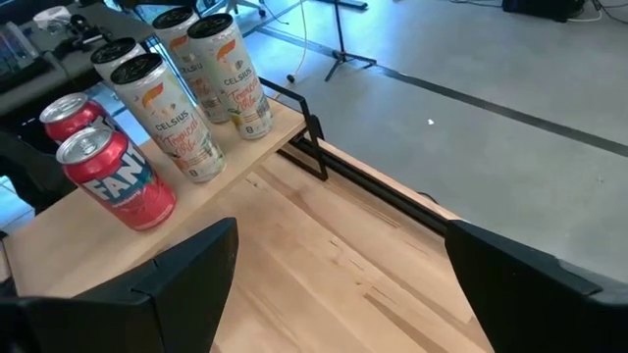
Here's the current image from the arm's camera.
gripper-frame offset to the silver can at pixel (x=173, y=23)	191 mm to the left, 96 mm up and 329 mm forward
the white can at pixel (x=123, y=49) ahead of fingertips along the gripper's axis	284 mm
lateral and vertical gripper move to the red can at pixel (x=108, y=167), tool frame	214 mm to the left and 42 mm down
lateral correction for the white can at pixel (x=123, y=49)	left
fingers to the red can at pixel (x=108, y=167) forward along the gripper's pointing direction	189 mm
